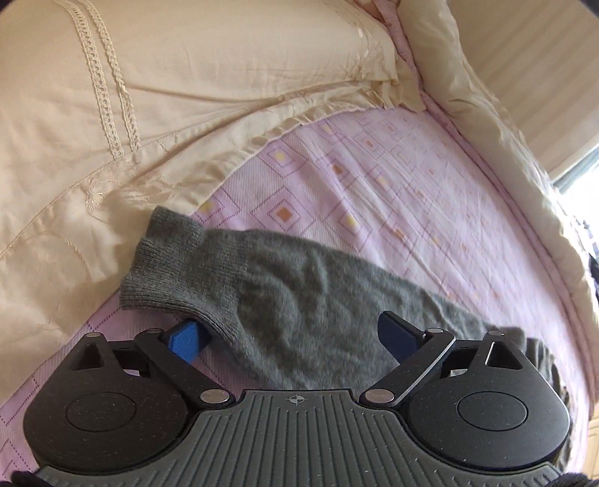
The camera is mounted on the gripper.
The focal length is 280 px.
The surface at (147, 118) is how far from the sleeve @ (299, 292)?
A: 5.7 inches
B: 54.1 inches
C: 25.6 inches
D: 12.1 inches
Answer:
A
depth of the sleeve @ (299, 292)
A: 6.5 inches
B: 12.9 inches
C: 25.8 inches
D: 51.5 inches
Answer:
A
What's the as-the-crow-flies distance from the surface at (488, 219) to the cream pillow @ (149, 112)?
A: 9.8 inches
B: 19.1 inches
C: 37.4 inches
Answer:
B
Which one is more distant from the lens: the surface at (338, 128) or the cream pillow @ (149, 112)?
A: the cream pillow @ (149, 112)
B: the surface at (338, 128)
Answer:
B
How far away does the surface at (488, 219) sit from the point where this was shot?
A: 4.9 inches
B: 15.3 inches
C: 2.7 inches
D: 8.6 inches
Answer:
B
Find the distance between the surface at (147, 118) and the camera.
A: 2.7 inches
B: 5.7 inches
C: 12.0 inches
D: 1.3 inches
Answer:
B
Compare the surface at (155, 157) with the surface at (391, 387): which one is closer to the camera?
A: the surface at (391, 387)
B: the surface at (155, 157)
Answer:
A
